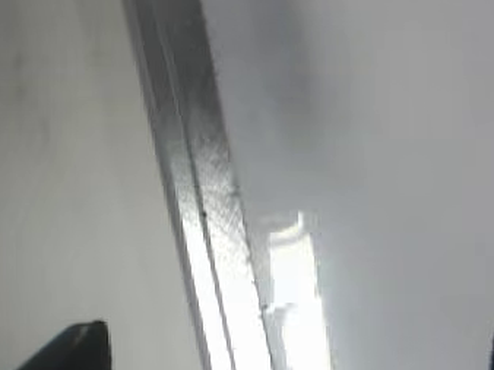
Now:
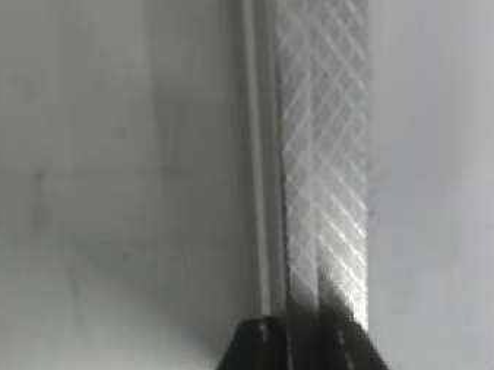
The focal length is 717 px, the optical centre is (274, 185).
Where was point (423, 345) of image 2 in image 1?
[289, 190]
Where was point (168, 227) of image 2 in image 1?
[97, 106]
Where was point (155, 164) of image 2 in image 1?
[83, 65]
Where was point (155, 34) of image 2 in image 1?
out of view
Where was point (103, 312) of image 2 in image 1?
[62, 162]
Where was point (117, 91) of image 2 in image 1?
[54, 19]
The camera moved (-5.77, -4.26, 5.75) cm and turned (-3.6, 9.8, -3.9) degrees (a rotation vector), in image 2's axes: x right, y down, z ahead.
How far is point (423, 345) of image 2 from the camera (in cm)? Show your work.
Match in image 1: (289, 190)
Lens distortion: small
Corrected for the turn = (289, 190) rotated by (3.6, -9.8, 3.9) degrees = (167, 141)
Parallax in x = 167 − 423 = -256 px
Pixels from centre = 167 − 274 = -107 px
Depth = (focal length × move right − pixels from centre × move ahead) / parallax = (717 × (-5.77) − (-107) × 5.75) / (-256) = (-4137.09 − (-615.25)) / (-256) = -3521.84 / (-256) = 13.8 cm
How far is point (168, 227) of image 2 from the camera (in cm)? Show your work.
Match in image 1: (97, 106)
Lens distortion: small
Corrected for the turn = (97, 106) rotated by (3.6, -9.8, 3.9) degrees = (-35, 37)
Parallax in x = -35 − 168 = -203 px
Pixels from centre = -35 − 274 = -309 px
Depth = (focal length × move right − pixels from centre × move ahead) / parallax = (717 × (-5.77) − (-309) × 5.75) / (-203) = (-4137.09 − (-1776.75)) / (-203) = -2360.34 / (-203) = 11.6 cm
